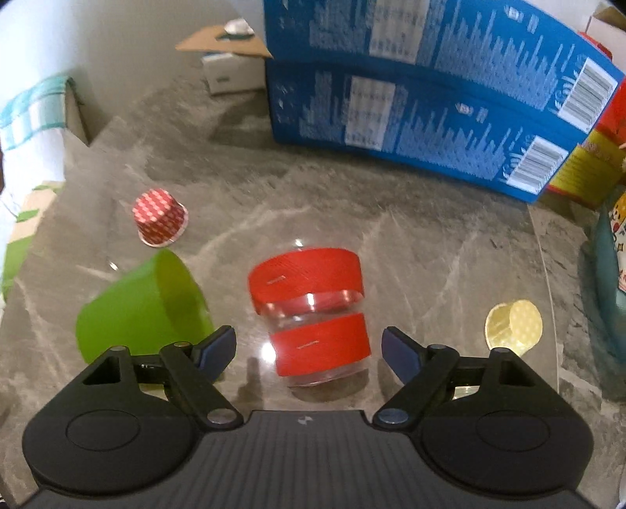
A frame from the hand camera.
Operator: I need to know: is the spot at pixel (347, 316) nearer the camera than the spot at pixel (482, 304) is?
Options: Yes | No
Robot: Yes
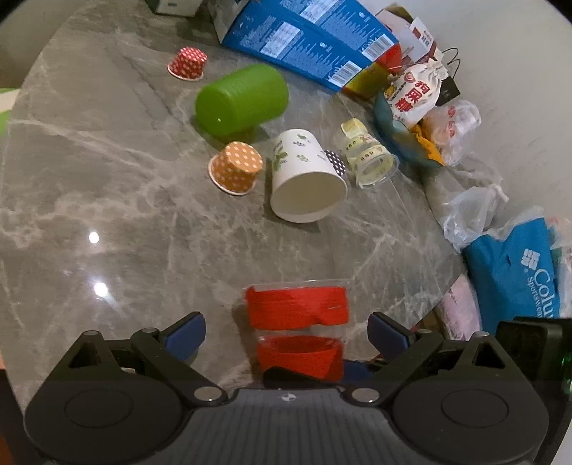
Operator: I need to know: is the spot at pixel (358, 310) nearer the camera than the spot at pixel (111, 302) is?
Options: Yes | No
Robot: No
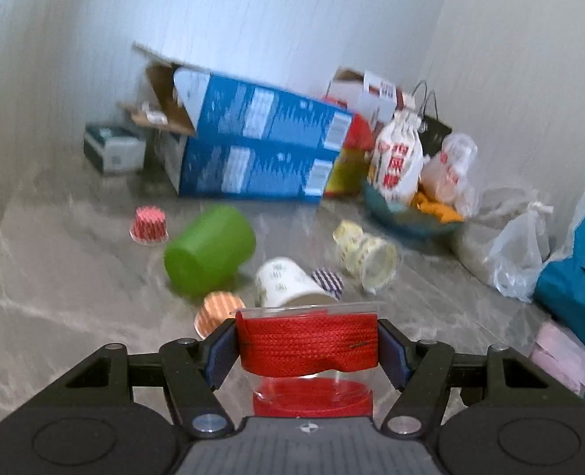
Operator: I need to know: is the spot at pixel (62, 294) nearer the camera than the spot at pixel (512, 179) is?
Options: Yes | No
Robot: Yes
